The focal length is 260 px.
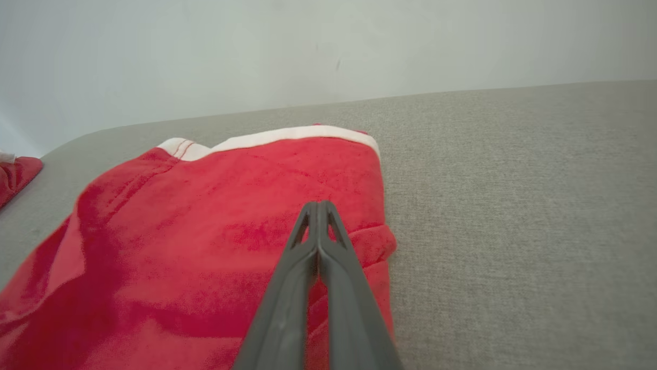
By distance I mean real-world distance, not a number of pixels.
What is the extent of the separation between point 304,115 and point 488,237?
0.798ft

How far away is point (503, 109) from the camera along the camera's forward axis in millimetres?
248

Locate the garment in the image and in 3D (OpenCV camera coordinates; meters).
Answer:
(226, 214), at (-0.057, 0.016, 0.144)

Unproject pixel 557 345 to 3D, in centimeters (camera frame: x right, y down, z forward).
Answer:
(9.6, 6.7, 10.1)

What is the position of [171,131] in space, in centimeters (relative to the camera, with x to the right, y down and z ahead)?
(-21.7, -7.4, 36.4)

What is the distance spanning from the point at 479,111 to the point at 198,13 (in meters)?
0.51

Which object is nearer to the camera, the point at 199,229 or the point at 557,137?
the point at 199,229

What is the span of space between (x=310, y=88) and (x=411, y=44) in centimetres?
19.5

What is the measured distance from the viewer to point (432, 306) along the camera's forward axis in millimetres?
123

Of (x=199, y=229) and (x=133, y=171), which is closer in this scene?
(x=199, y=229)

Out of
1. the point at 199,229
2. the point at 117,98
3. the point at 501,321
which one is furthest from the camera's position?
the point at 117,98

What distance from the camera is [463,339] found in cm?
11.0

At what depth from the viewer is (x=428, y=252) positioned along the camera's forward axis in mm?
144

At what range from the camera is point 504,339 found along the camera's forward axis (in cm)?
10.7

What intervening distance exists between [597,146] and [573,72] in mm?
329

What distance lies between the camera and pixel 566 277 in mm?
121

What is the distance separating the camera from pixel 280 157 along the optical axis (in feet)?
0.54

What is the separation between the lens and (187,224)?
14.7 centimetres
